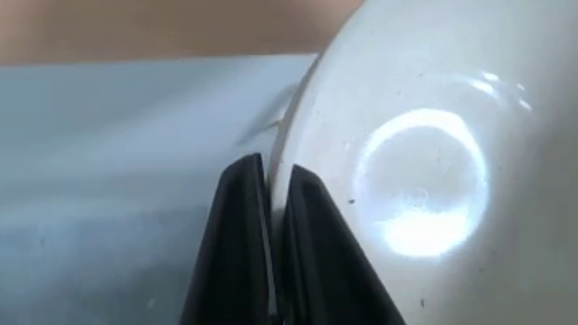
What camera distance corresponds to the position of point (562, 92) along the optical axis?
189 millimetres

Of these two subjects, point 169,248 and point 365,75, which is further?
point 169,248

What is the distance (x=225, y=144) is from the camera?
36.7cm

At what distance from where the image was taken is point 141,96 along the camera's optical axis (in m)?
0.24

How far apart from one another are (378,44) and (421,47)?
1.9cm

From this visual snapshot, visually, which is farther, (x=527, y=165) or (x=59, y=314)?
(x=59, y=314)

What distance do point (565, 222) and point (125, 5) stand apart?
0.18 m

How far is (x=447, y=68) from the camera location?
18.0 cm

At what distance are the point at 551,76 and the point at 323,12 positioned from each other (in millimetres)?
95

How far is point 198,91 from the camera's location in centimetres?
25.1

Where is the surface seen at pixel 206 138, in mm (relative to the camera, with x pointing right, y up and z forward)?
(-54, 15, 342)

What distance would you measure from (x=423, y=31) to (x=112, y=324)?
0.88 metres

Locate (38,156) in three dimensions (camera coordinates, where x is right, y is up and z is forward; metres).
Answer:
(-0.159, 0.004, 0.320)

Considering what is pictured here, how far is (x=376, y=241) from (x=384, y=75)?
0.06 m

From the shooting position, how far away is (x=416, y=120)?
0.19 m

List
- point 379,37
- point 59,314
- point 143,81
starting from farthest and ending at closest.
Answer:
point 59,314
point 143,81
point 379,37

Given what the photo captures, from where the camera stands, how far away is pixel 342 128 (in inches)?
6.66

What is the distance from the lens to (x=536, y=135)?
0.20m

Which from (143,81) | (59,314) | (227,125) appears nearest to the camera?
(143,81)

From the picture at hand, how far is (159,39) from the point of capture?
0.21 metres

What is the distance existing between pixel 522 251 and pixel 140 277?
0.83 metres

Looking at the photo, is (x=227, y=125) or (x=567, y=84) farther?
(x=227, y=125)

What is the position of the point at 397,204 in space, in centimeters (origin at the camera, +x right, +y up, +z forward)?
(3.7, -1.5, 18.8)
